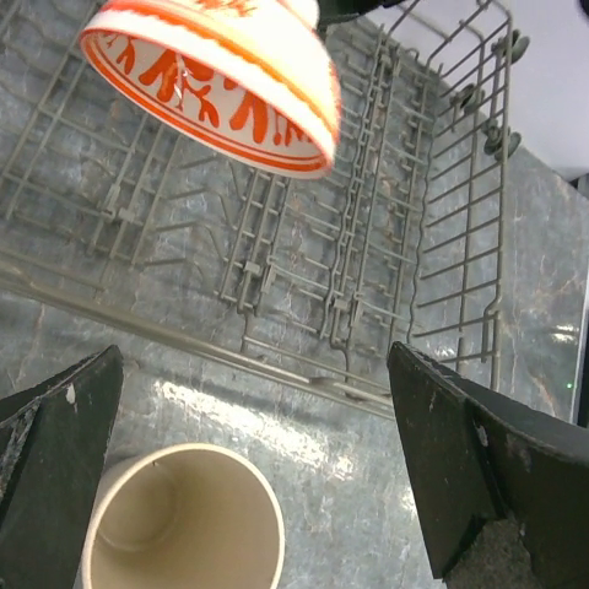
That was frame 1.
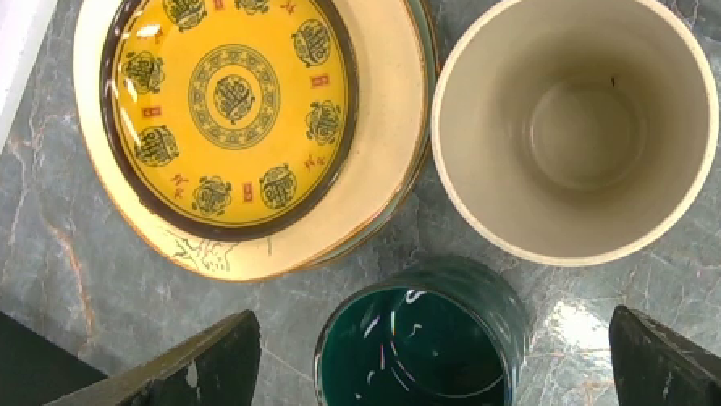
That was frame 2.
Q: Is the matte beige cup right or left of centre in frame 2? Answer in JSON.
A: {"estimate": "right"}
